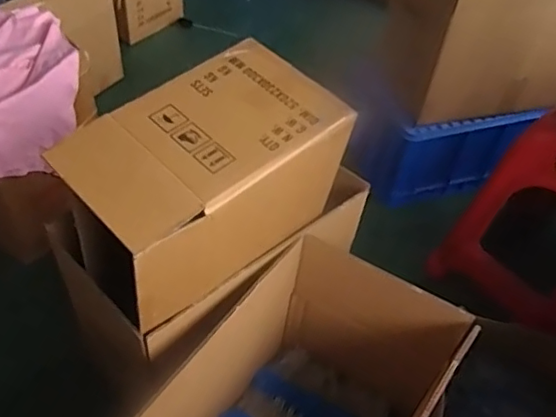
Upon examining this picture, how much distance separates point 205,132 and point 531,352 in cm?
80.9

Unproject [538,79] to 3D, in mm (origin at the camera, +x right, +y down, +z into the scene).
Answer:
(694, -342, 1741)

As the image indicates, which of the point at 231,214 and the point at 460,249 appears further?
the point at 460,249

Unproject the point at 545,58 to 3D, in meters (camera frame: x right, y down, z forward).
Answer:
(0.675, -0.379, 1.660)

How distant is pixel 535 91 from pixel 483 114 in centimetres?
14.3

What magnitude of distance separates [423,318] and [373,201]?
0.85 meters

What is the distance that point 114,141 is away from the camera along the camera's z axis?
2.588 feet

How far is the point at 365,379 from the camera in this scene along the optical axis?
1.18 m

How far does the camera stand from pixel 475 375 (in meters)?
1.23

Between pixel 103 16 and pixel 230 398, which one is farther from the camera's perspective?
pixel 103 16

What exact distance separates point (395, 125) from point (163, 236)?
1188 millimetres

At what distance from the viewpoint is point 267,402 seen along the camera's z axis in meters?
1.15

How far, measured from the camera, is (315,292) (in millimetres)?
1143

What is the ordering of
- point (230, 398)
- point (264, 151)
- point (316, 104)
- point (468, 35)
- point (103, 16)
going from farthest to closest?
1. point (103, 16)
2. point (468, 35)
3. point (230, 398)
4. point (316, 104)
5. point (264, 151)

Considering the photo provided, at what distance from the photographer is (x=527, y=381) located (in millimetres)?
1168

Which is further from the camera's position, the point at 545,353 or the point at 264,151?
the point at 545,353

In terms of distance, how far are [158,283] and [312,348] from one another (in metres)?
0.53

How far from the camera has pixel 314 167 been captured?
917mm

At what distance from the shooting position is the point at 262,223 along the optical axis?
2.980ft

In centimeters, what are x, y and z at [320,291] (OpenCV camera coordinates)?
(7.9, 16.6, 113.3)

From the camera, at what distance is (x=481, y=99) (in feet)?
5.72

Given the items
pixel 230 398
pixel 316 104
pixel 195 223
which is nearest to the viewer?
pixel 195 223

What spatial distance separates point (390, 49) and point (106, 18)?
3.464 ft
